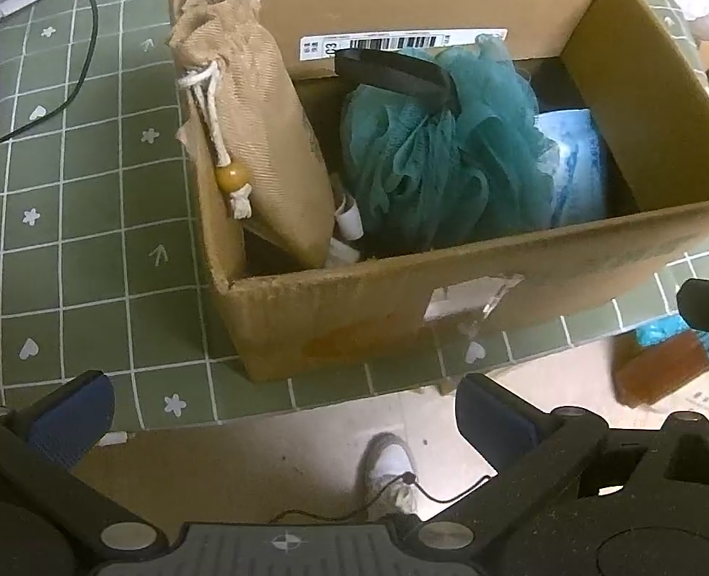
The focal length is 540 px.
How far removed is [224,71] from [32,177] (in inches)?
9.77

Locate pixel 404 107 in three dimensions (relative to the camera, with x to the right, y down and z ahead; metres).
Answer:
(0.025, -0.084, 0.240)

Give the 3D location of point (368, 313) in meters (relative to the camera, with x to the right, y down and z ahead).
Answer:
(0.006, 0.011, 0.227)

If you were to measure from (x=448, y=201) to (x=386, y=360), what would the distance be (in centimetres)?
12.9

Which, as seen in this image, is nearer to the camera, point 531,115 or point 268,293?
point 268,293

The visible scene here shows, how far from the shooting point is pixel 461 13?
0.27m

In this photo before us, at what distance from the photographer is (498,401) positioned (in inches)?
4.58

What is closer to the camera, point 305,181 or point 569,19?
point 305,181

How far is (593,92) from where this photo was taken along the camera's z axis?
1.002ft

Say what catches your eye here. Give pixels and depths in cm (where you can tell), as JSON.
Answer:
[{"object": "light blue soft pack", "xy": [570, 163], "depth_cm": 31.0}, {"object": "tan drawstring pouch", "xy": [268, 133], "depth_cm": 21.9}, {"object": "open cardboard box", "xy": [471, 293], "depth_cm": 23.4}, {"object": "teal mesh bath sponge", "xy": [434, 149]}]

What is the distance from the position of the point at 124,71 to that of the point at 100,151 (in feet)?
0.27

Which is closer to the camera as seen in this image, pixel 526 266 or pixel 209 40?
pixel 209 40

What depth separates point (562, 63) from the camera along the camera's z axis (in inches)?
12.86

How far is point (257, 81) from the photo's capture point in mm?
216

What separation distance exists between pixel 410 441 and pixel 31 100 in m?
0.91

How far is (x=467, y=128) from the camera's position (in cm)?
22.6

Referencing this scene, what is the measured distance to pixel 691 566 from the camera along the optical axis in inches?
2.02

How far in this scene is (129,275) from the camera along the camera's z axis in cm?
33.2
